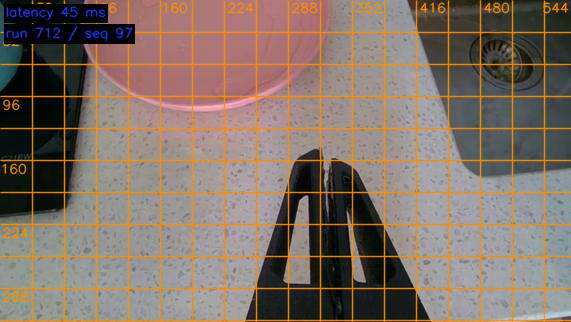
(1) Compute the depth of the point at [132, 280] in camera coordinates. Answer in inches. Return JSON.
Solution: {"answer_in": 10.1}
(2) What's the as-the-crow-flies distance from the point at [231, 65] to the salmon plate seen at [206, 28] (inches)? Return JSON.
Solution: {"answer_in": 1.9}
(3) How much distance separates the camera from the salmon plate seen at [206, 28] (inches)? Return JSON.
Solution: {"answer_in": 14.1}
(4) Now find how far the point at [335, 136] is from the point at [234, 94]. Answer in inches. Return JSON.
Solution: {"answer_in": 3.4}
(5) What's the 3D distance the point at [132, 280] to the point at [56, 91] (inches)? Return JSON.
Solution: {"answer_in": 6.9}
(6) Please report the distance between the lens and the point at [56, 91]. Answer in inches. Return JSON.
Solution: {"answer_in": 12.8}
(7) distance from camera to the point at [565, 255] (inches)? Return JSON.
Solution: {"answer_in": 10.6}
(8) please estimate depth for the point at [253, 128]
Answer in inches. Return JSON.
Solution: {"answer_in": 12.4}
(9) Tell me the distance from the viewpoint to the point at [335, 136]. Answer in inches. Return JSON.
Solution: {"answer_in": 12.3}
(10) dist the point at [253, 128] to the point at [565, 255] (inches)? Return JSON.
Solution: {"answer_in": 9.6}
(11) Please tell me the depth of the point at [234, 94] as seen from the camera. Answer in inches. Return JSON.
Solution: {"answer_in": 12.7}
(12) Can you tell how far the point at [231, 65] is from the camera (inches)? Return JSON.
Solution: {"answer_in": 13.3}
